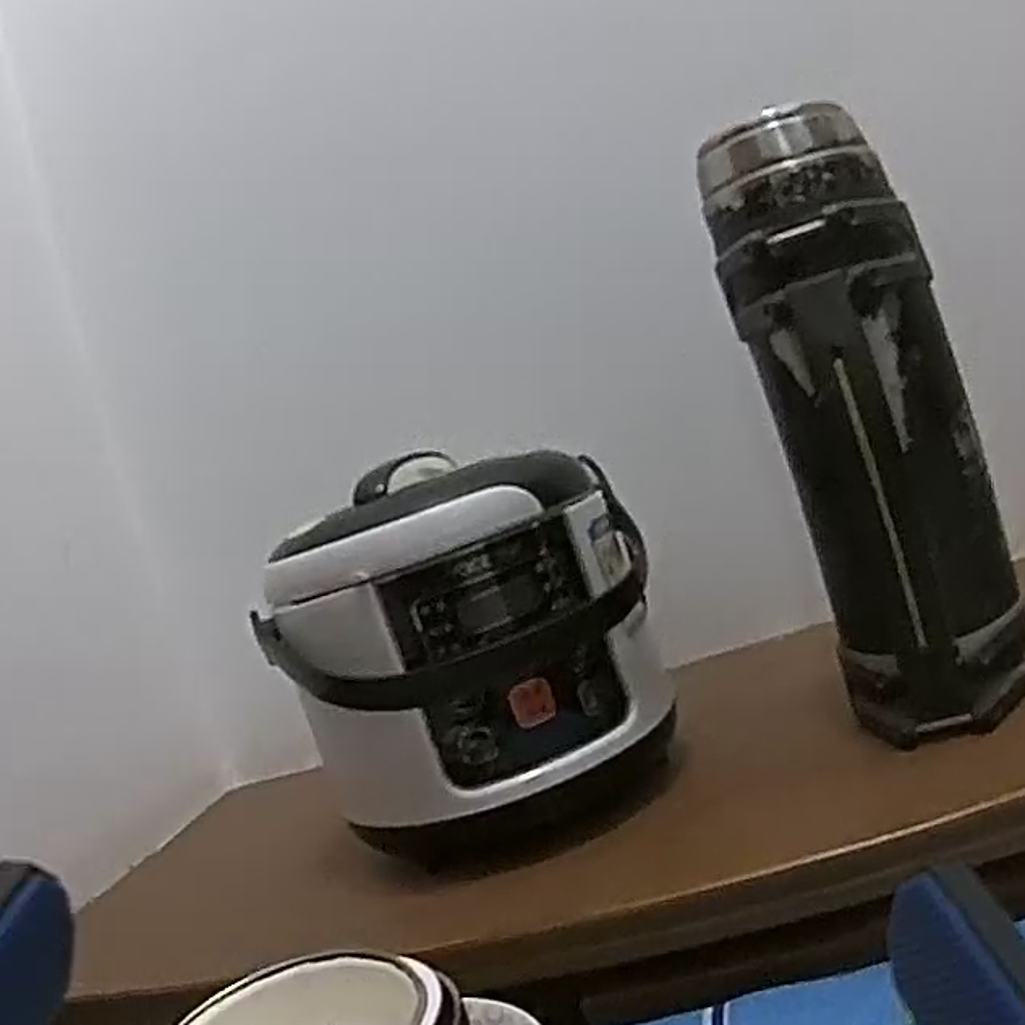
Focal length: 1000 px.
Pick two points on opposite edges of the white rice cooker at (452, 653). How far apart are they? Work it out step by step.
Actual size ≈ 20.7 cm
Opposite edges: (309, 725), (645, 557)
Size in pixels = √((645 − 309)² + (725 − 557)²) = 376 px
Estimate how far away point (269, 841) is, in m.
0.702
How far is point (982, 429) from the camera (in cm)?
72.0
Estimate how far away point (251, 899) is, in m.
0.592
